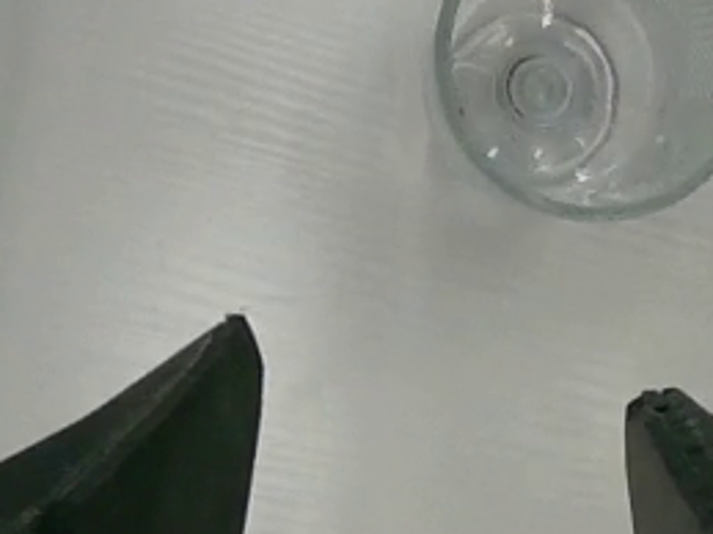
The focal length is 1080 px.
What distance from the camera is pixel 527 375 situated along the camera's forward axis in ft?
1.089

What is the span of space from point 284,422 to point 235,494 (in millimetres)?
203

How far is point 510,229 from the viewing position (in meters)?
0.329

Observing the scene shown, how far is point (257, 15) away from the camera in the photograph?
1.071 feet

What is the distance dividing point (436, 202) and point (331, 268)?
0.038m

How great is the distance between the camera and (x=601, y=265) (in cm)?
32.9

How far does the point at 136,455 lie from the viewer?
0.108 m

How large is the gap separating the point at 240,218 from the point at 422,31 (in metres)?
0.078

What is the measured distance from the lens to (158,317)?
334 millimetres

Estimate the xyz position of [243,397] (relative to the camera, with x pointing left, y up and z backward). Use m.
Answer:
(0.015, -0.017, -0.146)

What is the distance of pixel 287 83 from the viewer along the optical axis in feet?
1.075

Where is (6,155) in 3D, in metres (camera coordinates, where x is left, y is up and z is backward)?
(0.102, 0.033, -0.332)

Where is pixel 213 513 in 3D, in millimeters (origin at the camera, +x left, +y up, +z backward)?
(16, -28, -123)

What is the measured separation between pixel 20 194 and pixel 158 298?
0.051 metres

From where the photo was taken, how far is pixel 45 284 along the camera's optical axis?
1.098ft

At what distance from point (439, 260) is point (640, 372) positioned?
0.072m

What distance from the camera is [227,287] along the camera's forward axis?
333 millimetres
